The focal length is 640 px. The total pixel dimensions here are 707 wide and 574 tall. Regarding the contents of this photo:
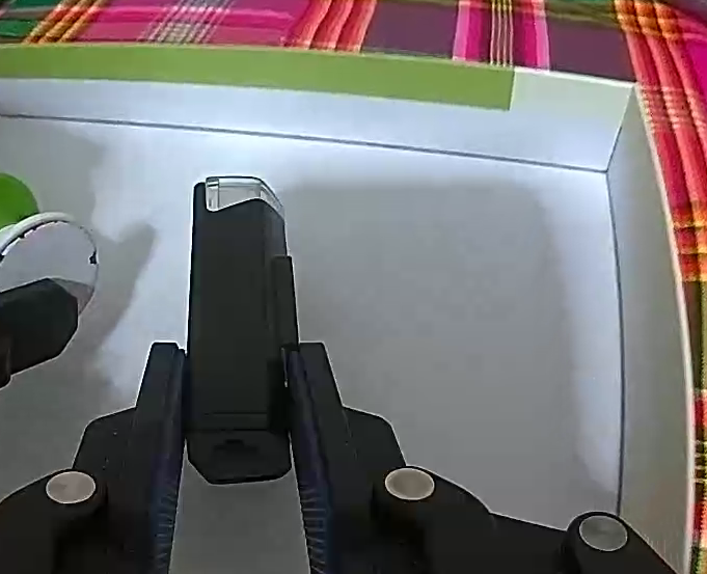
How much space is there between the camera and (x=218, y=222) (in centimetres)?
14.0

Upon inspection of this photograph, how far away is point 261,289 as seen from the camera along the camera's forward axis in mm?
129

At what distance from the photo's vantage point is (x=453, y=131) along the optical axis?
18.8cm

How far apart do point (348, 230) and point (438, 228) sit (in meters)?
0.026

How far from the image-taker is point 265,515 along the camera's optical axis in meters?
0.139

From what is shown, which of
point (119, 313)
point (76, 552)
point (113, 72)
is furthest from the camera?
point (113, 72)

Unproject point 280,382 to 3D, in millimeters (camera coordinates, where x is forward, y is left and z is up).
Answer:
(118, 13, -18)

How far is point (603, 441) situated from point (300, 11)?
21.4cm

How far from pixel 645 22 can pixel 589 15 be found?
0.029 meters

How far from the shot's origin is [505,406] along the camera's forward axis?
153mm

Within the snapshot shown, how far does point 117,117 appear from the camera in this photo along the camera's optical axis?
0.212 m

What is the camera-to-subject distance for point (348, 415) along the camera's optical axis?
0.101m

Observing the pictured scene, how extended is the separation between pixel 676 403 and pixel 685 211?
9.4 cm

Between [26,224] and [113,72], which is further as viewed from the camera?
[113,72]

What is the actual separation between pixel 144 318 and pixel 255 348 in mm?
63

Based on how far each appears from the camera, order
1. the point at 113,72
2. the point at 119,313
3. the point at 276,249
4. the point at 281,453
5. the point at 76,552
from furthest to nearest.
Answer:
the point at 113,72
the point at 119,313
the point at 276,249
the point at 281,453
the point at 76,552

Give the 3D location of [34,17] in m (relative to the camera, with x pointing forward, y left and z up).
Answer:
(0.274, 0.159, 0.136)

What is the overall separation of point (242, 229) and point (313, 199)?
0.056 m

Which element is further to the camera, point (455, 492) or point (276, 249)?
point (276, 249)

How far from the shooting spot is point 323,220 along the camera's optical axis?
188 mm

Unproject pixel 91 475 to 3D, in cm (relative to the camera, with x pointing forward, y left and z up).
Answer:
(8.0, 3.5, -2.7)

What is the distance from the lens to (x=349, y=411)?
0.336 feet

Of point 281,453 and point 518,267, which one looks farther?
point 518,267
